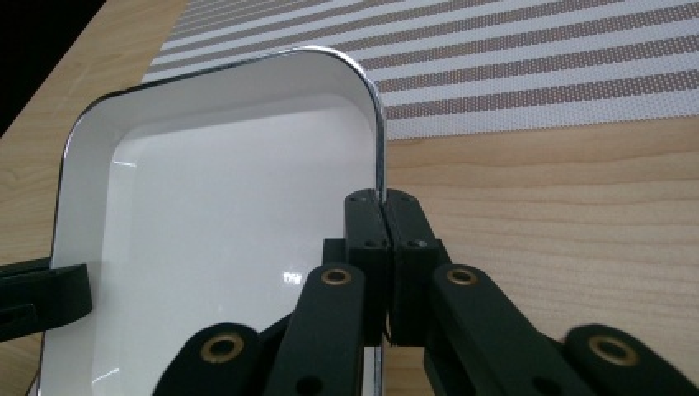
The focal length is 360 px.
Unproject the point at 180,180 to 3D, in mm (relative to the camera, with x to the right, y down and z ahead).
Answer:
(-82, -8, 175)

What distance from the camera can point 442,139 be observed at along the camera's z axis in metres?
0.19

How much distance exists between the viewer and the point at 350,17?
276 millimetres

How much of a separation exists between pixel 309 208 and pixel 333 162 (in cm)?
2.1

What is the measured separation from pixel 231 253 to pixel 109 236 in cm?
7.0

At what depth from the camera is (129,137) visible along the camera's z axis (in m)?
0.19

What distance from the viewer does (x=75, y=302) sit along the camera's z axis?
0.15 meters

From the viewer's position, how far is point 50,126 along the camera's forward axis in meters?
0.36

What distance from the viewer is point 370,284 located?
0.08 m

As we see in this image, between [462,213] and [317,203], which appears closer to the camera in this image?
[317,203]

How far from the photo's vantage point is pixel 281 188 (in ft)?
0.51

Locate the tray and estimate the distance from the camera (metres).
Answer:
[231,223], 0.161 metres

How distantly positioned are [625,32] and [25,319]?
0.30 meters

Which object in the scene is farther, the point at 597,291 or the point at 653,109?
the point at 653,109

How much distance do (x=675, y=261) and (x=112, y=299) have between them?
0.24 metres

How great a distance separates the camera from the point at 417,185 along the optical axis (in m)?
0.18

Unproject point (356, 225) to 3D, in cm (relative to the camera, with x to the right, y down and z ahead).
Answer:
(0.2, 0.6, 8.4)
